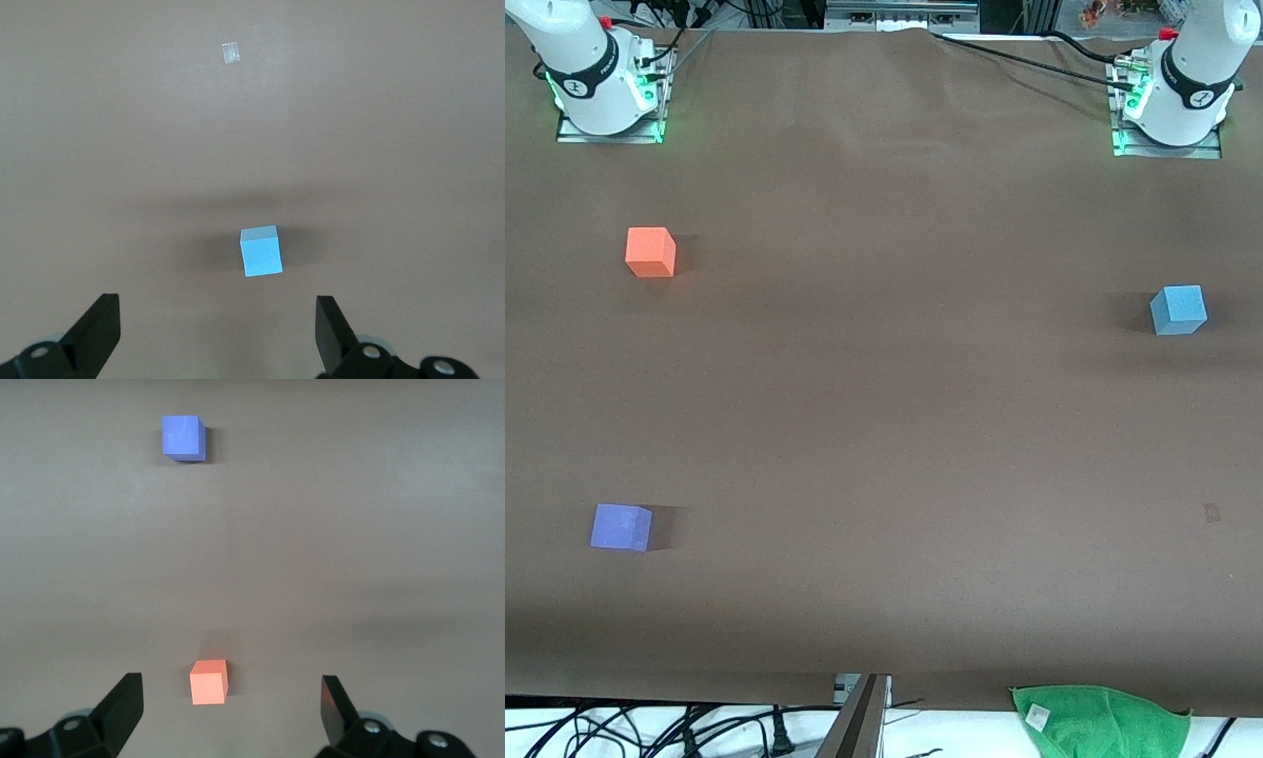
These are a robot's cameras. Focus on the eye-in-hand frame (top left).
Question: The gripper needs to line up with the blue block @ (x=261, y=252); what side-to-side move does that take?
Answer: It comes to 4.4 cm right.

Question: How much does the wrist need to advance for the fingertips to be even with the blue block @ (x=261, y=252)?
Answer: Roughly 34.9 cm.

